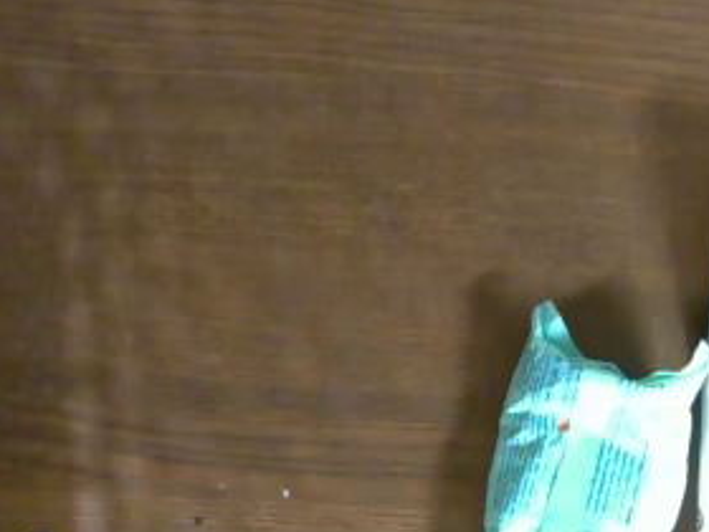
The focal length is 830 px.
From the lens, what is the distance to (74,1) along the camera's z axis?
37.1 cm

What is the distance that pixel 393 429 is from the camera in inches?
13.30

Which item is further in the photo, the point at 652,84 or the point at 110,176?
the point at 110,176

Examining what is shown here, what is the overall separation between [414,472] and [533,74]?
174mm

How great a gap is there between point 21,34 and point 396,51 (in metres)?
0.16

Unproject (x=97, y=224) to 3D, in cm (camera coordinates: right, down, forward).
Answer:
(-10.4, -1.7, 36.0)

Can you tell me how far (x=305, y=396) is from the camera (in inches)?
13.52

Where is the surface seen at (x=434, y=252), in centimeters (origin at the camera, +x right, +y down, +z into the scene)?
(3.4, -0.6, 34.3)

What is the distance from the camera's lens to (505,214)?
341mm

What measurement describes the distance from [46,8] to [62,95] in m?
0.04

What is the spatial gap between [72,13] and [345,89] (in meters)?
0.12

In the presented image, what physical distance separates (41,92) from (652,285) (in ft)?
0.88

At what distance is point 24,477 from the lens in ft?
1.16

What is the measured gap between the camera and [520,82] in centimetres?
34.6

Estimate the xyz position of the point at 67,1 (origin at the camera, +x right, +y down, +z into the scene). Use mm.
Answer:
(-119, -111, 371)

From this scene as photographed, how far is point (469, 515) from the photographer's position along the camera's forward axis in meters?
0.33

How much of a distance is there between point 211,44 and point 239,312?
0.375ft

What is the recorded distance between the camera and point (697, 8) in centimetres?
34.0

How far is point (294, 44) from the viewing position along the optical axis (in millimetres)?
359
